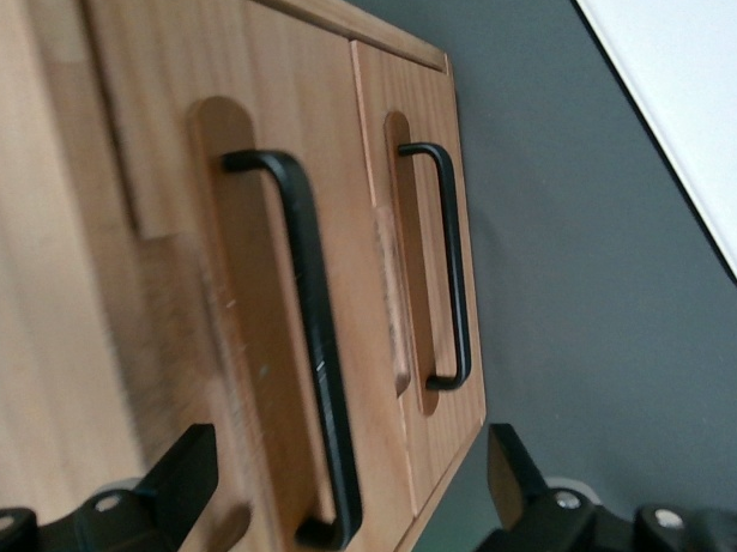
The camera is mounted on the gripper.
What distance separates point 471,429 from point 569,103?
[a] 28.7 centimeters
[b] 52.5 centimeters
[a]
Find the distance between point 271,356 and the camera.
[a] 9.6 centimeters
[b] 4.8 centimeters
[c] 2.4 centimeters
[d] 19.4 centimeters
[d]
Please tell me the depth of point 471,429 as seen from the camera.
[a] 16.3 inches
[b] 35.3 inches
[a]
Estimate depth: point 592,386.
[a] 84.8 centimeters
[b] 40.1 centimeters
[b]
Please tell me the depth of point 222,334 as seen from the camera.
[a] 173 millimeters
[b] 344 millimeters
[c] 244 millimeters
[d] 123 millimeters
[a]
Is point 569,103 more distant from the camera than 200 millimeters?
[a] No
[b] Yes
[b]
